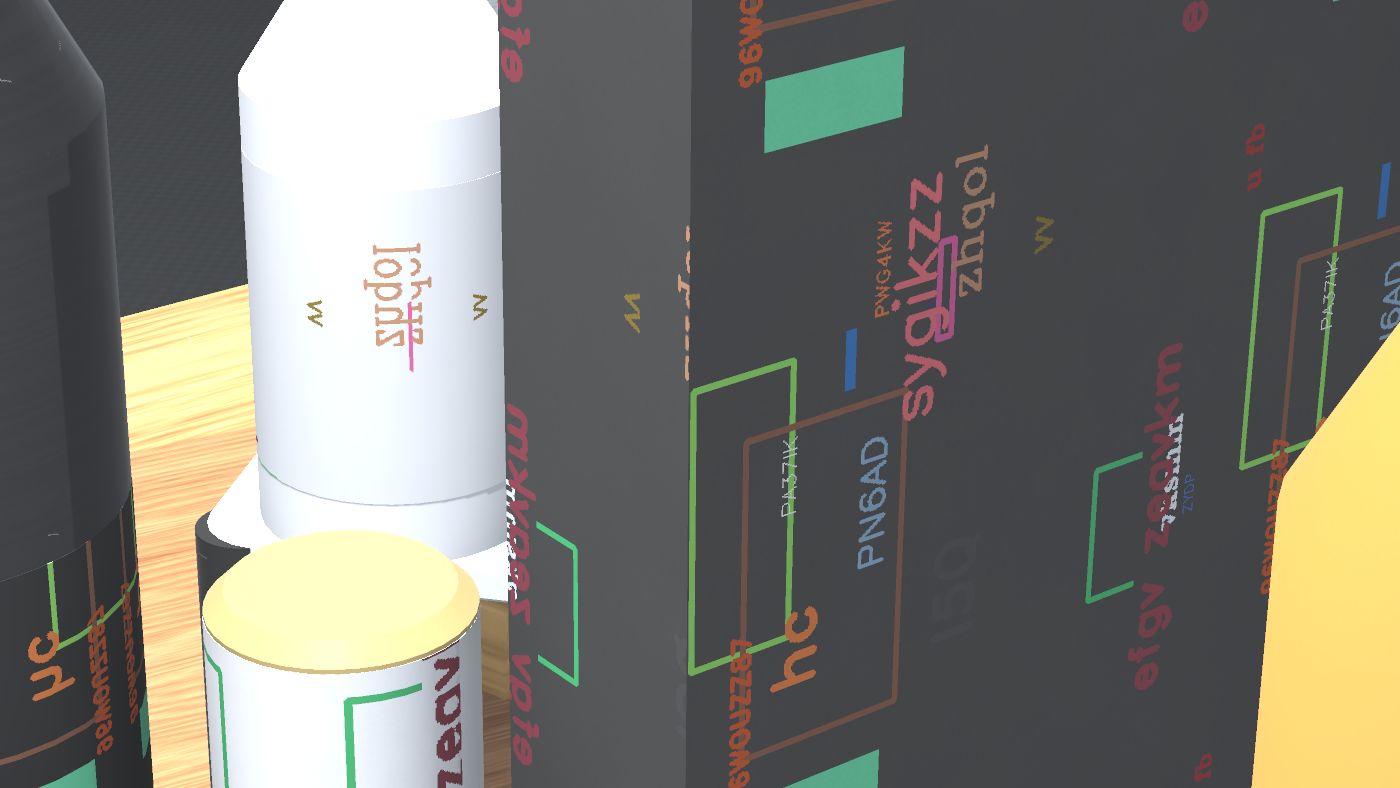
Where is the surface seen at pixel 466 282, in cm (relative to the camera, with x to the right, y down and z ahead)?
(-4.9, -2.4, 70.0)

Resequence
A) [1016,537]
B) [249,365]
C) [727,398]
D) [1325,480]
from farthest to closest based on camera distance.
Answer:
[249,365] > [1016,537] > [727,398] > [1325,480]

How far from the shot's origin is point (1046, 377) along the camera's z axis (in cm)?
61.6

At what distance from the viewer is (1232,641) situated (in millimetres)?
679

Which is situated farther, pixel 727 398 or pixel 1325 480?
pixel 727 398

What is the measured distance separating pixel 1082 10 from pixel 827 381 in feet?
0.26

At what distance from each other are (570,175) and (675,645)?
8.5 centimetres

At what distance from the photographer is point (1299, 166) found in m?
0.64

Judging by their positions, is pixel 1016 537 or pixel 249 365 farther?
pixel 249 365

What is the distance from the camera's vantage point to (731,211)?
553mm

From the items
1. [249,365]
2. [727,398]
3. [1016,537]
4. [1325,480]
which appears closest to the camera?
[1325,480]

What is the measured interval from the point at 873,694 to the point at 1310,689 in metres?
0.18

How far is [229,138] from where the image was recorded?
3.31 m

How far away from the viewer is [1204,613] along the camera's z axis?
67.0cm

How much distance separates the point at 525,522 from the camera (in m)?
0.61

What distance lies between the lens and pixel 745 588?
0.59 meters

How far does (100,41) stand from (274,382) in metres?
2.94

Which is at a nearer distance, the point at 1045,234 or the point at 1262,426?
the point at 1045,234

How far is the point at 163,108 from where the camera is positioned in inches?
133.32

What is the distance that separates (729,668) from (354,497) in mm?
151

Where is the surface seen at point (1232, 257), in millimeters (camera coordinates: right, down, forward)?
(102, -26, 638)

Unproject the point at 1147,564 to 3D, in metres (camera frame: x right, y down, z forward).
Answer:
(0.088, 0.034, 0.654)

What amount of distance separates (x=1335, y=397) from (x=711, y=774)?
16.3 centimetres
